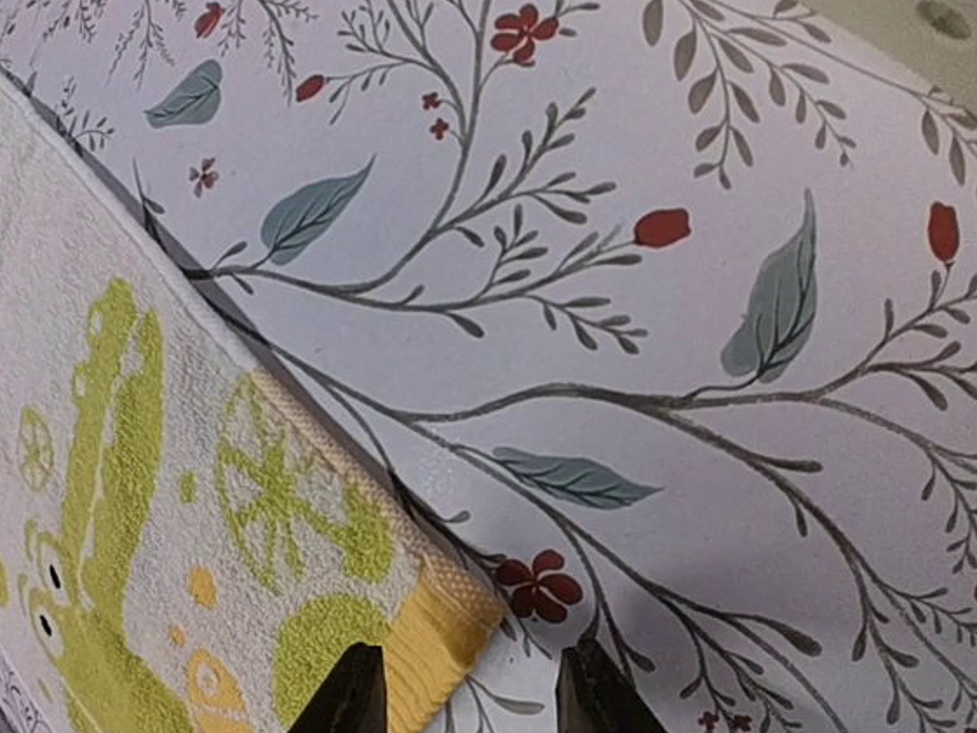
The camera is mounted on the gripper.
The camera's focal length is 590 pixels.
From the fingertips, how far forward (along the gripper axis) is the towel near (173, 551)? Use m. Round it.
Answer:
~0.05 m
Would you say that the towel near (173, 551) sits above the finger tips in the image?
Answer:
yes
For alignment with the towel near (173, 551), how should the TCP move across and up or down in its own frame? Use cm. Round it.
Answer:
8 cm left, 2 cm down
